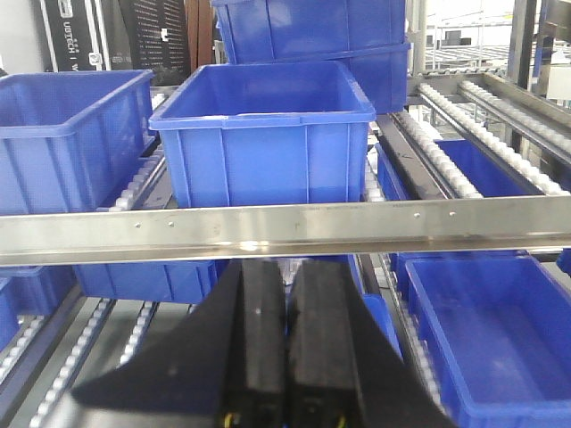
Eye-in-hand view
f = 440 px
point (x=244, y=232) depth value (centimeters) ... 71
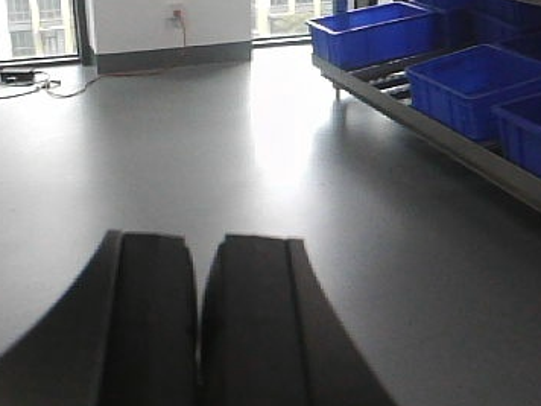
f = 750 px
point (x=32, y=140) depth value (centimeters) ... 278
